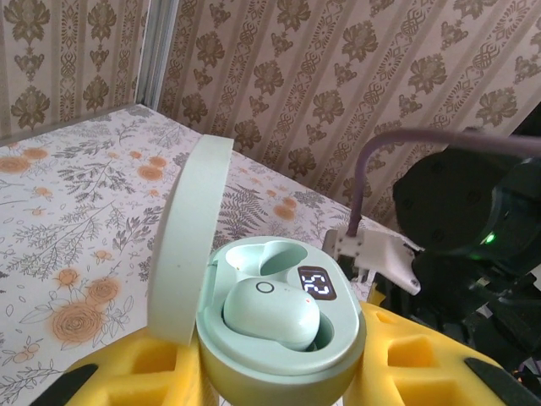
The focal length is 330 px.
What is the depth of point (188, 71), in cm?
74.1
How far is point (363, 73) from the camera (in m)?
0.641
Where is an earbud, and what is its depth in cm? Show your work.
Position in the image: (273, 310)
Edge pixels: (227, 297), (318, 325)
Size in the image = sqrt((318 - 227)^2 + (325 - 297)^2) = 95 px
Actual size ≈ 2.1 cm
Depth = focal length * actual size / size in the image = 330 * 2.1 / 95 = 7.3 cm
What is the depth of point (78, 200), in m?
0.435
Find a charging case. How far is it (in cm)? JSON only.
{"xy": [252, 370], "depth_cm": 6.2}
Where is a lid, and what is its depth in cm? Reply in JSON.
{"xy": [183, 241], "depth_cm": 5.8}
